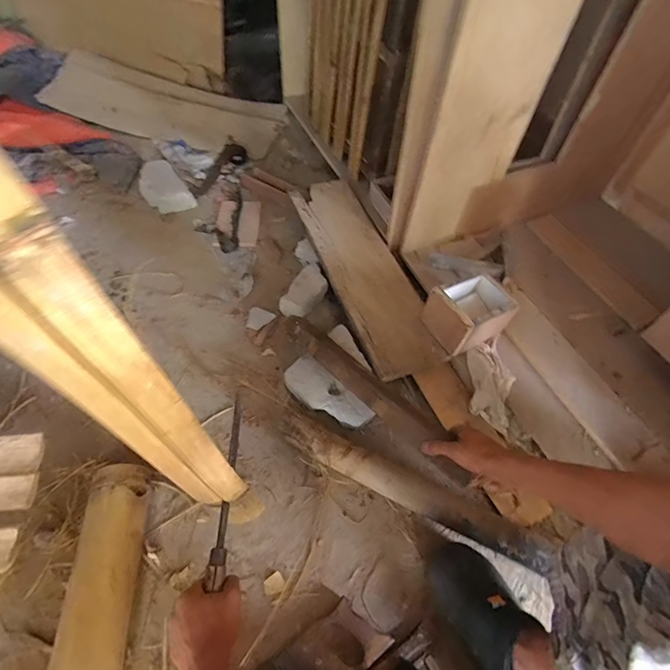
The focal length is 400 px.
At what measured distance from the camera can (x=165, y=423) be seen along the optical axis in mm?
369

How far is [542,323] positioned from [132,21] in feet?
6.842

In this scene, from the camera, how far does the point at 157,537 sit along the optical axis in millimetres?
724

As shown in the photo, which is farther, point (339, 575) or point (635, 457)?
point (635, 457)

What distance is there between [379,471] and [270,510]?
22.3cm

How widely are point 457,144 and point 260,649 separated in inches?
40.80

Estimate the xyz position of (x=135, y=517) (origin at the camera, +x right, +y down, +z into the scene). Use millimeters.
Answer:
(-345, 316, 683)

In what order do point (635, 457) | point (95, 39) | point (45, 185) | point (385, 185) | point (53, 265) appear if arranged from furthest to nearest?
point (95, 39)
point (45, 185)
point (385, 185)
point (635, 457)
point (53, 265)

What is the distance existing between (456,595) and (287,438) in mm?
398

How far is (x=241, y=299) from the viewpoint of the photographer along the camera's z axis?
3.428 feet

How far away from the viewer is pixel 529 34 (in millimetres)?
725

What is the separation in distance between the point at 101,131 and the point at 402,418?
150.6 centimetres

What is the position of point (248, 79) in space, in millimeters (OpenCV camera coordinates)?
(-334, -984, 1523)

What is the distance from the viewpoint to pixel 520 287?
1007 mm

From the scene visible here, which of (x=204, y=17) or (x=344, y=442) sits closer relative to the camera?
(x=344, y=442)

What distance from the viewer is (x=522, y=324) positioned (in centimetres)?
94.7

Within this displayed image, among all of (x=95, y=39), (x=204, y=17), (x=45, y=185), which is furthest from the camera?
(x=95, y=39)

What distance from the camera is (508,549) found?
68.1 cm

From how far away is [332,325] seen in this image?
3.393 feet

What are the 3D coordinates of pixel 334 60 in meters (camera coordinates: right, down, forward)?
(-0.003, -0.782, 1.125)

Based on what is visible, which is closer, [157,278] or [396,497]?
[396,497]

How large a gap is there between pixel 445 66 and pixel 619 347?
2.298ft

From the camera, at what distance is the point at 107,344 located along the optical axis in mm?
272
